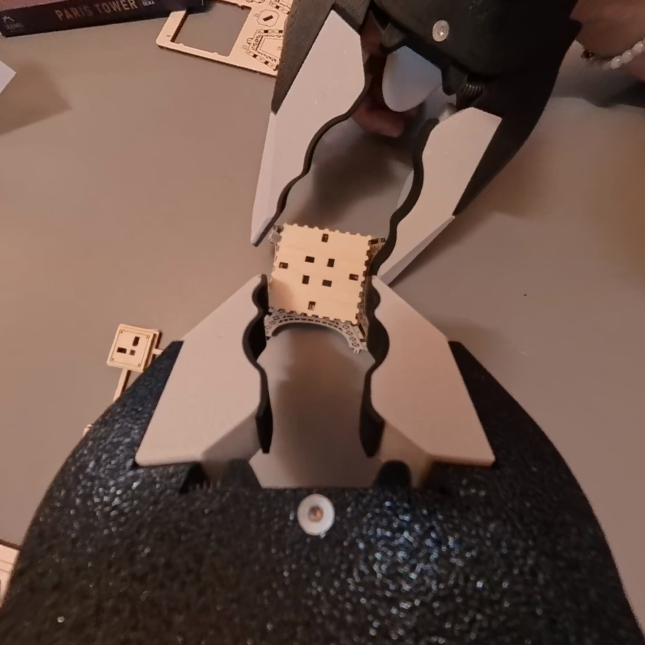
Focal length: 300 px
distance from camera to pixel <168, 593>?

4.3 centimetres

How much is the distance from pixel <168, 593> to pixel <375, 356>?

8.2 centimetres

What is the depth value of pixel <520, 296>?

17.9 centimetres

